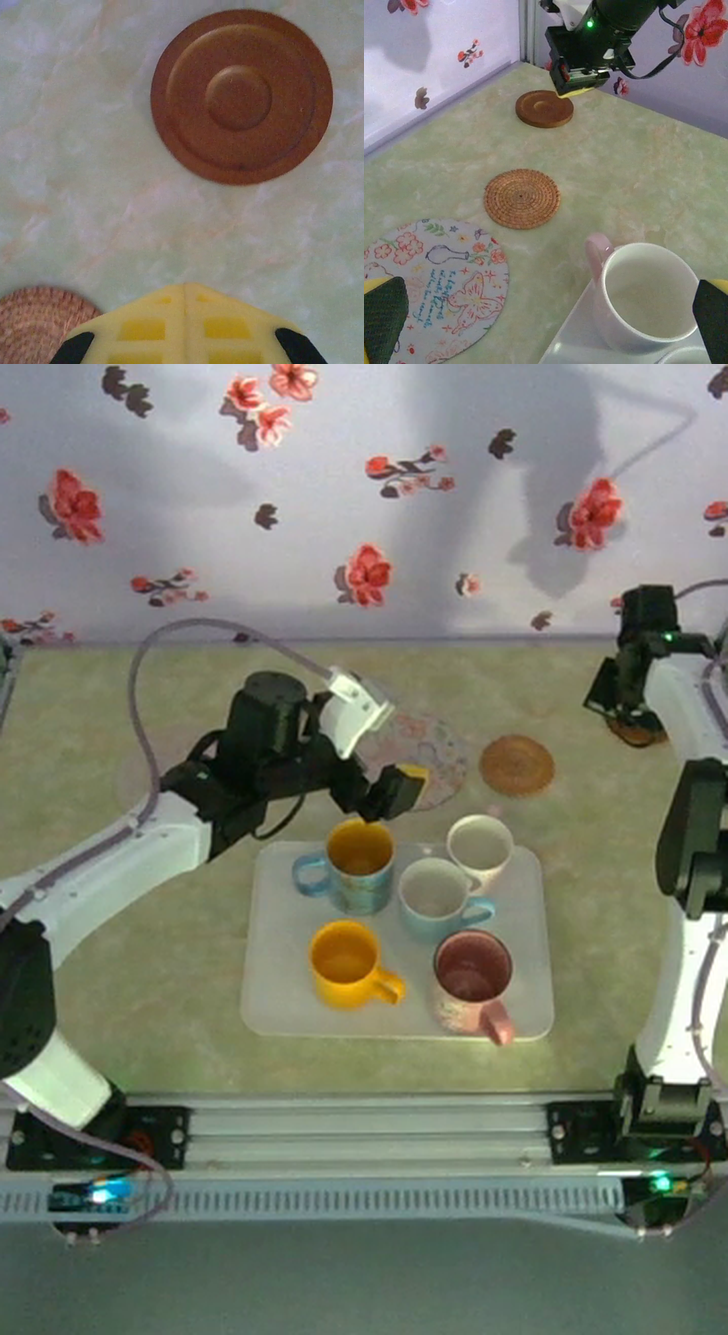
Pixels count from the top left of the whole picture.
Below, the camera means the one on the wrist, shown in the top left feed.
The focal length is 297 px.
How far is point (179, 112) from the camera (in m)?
0.185
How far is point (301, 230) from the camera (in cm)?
18.2
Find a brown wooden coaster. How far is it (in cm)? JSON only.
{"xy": [241, 96], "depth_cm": 18.3}
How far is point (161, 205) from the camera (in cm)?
19.2
